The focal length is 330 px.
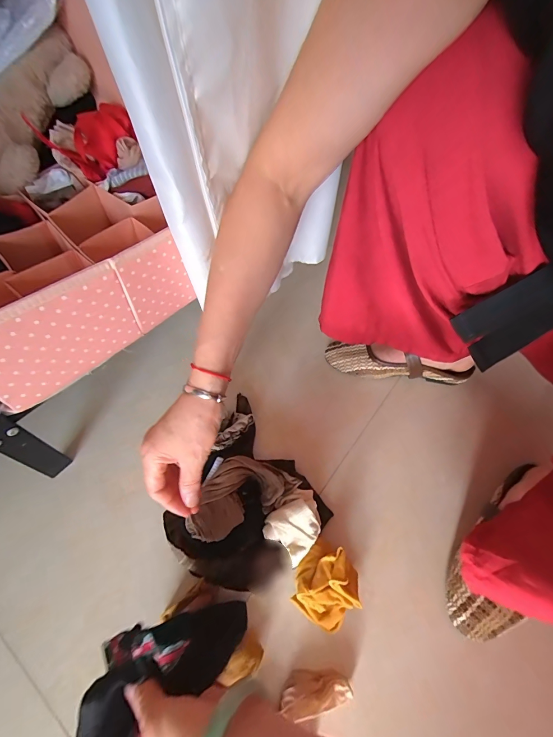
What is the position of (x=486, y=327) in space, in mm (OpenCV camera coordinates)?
(208, -41, 324)

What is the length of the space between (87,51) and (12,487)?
0.56 meters

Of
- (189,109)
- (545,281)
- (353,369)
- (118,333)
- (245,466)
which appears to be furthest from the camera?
(353,369)

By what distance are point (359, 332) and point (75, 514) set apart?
1.483 ft

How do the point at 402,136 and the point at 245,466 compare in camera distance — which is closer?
the point at 402,136

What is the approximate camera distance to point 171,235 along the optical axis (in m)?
0.34

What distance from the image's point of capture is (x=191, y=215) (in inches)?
11.71

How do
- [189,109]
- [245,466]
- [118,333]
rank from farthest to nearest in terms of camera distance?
1. [245,466]
2. [118,333]
3. [189,109]

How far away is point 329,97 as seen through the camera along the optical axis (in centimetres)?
22.6

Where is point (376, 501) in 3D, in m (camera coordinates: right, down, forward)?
(0.139, 0.186, 0.457)

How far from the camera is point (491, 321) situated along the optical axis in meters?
0.32

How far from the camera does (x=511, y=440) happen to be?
0.54 m

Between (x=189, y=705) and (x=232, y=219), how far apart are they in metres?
0.38

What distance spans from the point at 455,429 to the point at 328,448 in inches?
8.80

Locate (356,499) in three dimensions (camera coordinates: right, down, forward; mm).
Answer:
(111, 181, 454)

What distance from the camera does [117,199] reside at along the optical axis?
39.9cm

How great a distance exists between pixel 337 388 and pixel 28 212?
47.7 centimetres

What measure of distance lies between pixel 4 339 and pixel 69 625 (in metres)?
0.32

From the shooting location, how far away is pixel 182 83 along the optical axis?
21.6 centimetres

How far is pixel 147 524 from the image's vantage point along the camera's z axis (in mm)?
428

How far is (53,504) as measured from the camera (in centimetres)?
42.1

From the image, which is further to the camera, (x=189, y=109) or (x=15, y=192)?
(x=15, y=192)
